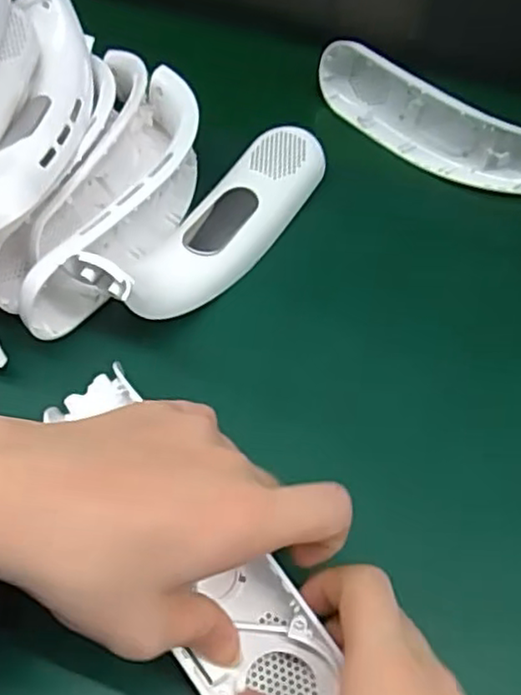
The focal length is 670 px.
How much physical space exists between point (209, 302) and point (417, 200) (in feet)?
0.53

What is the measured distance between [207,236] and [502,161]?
0.683 feet

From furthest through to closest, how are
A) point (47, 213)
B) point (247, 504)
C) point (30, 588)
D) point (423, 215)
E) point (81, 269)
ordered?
point (423, 215) → point (47, 213) → point (81, 269) → point (247, 504) → point (30, 588)

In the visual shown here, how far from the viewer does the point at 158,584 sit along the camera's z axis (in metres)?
0.22

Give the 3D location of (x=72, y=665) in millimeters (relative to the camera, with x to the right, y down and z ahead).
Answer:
(-79, 132, 277)

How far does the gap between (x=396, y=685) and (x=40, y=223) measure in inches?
11.32

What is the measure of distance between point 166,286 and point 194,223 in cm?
5.4

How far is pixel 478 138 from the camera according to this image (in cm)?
45.3

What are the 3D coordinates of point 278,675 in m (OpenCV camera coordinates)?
(0.007, 0.133, 0.268)

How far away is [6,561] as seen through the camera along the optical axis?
20.2 cm

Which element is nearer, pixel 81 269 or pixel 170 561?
pixel 170 561

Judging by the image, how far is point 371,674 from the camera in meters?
0.21

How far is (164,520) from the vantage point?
21.7 cm

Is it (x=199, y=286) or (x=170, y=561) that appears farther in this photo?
(x=199, y=286)

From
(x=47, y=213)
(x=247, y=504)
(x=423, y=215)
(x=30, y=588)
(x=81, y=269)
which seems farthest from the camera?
(x=423, y=215)

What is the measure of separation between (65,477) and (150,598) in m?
0.05

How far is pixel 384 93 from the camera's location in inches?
18.98

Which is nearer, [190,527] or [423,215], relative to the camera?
[190,527]

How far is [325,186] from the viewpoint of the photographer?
1.431 feet

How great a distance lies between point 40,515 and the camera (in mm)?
204

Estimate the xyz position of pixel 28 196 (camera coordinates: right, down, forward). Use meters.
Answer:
(-0.115, -0.075, 0.333)

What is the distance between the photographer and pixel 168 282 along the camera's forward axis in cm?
36.8

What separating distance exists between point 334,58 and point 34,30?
0.678 feet
